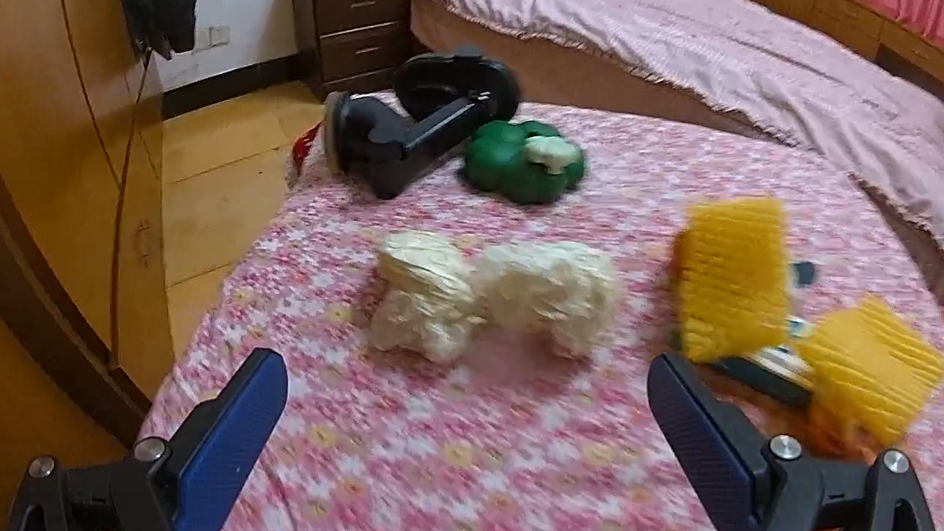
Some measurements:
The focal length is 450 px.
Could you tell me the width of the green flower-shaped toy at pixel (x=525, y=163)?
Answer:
9.0 centimeters
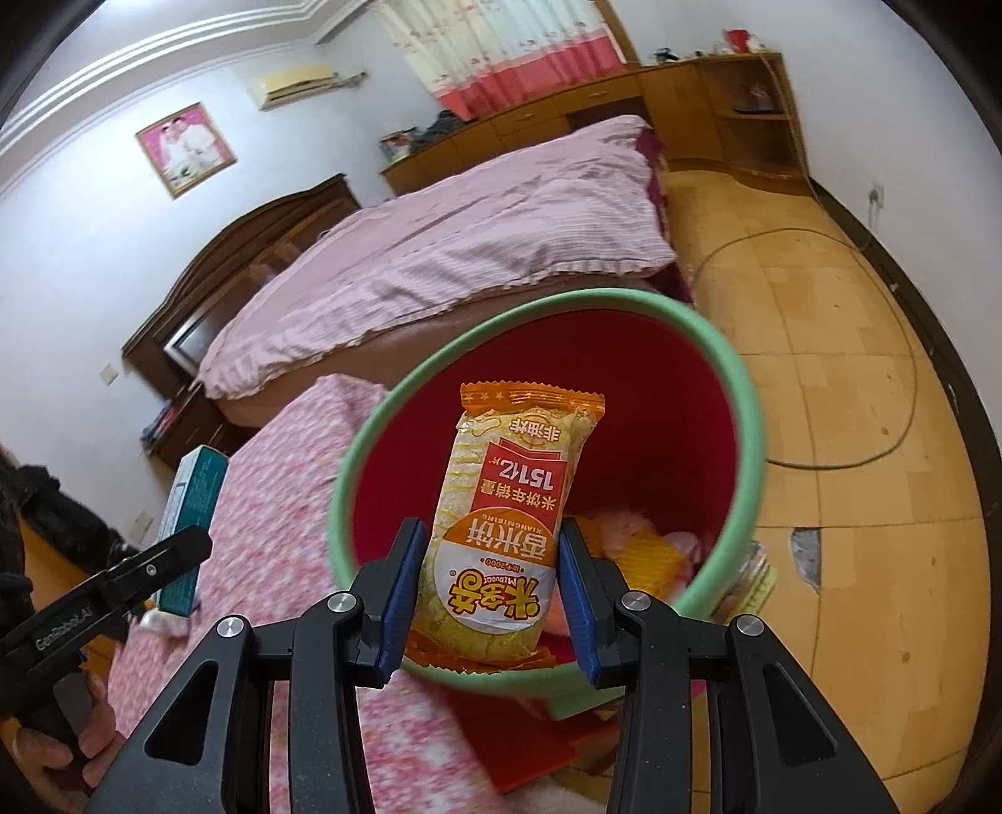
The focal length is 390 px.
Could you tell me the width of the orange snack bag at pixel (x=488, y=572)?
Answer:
3.5 centimeters
